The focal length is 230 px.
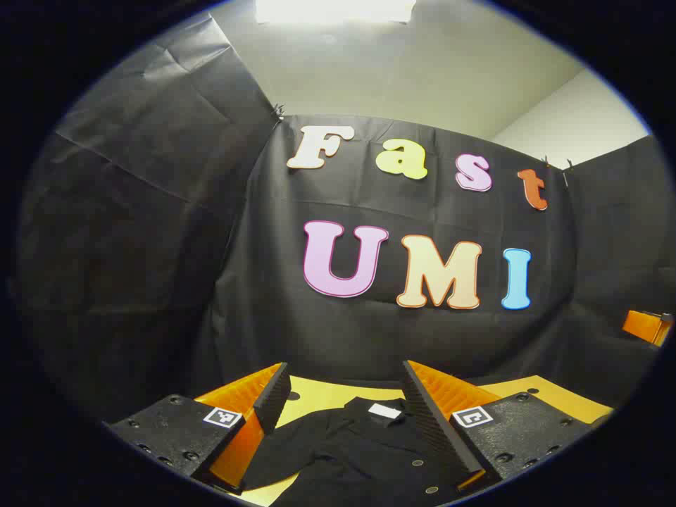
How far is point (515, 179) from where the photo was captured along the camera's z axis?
77.5 cm

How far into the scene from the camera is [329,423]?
0.363m

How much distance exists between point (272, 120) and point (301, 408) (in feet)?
4.679

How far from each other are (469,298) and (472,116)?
2.402 metres

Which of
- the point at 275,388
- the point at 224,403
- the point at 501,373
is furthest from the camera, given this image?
the point at 501,373

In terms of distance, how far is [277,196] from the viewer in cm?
91.0

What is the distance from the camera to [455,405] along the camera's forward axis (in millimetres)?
69

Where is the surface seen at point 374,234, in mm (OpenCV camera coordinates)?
(133, -76, 791)

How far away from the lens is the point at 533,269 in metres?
0.665

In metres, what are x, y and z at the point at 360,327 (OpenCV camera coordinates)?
(0.076, 0.285, 0.720)

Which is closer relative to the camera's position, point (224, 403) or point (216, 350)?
point (224, 403)

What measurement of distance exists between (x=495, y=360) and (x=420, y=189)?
33.97 inches

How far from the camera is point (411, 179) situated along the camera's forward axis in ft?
2.797

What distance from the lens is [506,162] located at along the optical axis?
0.801m

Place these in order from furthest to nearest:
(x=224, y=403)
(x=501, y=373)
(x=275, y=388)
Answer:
(x=501, y=373), (x=275, y=388), (x=224, y=403)

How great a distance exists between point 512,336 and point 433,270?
48.4cm

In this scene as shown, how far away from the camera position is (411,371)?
111 millimetres

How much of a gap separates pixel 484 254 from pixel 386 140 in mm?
732

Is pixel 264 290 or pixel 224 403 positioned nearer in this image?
pixel 224 403

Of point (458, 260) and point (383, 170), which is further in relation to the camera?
point (383, 170)

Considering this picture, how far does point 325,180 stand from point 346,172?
9.8cm

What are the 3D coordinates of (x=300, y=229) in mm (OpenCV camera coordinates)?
(-146, -106, 848)

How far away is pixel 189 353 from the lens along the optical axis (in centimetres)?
59.7
